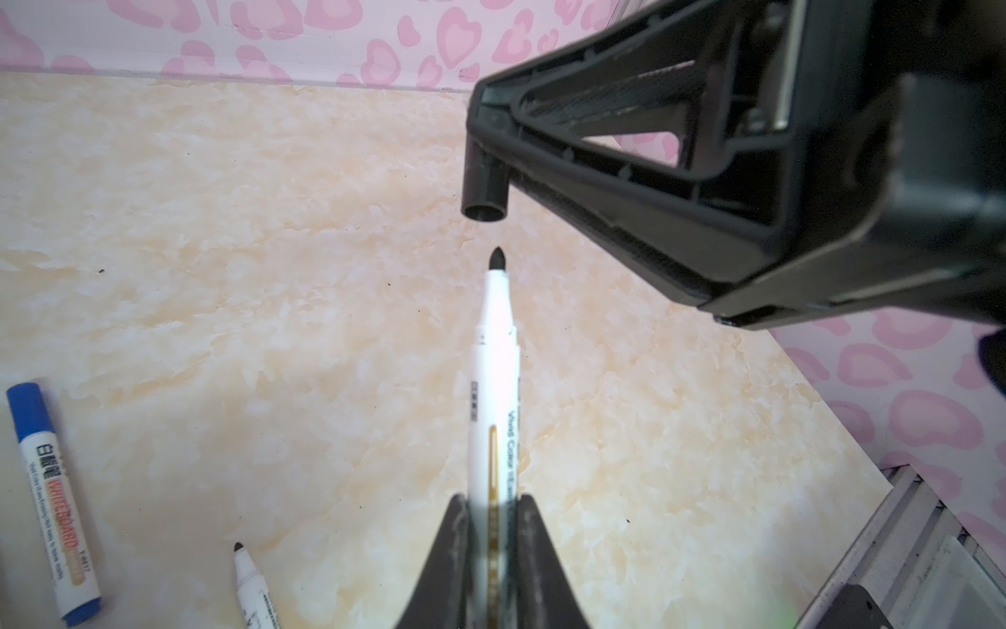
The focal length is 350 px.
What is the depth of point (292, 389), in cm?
27.3
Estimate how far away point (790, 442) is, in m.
0.399
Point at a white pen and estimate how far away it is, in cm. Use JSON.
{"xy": [494, 426], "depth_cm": 8.1}
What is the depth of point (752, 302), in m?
0.085
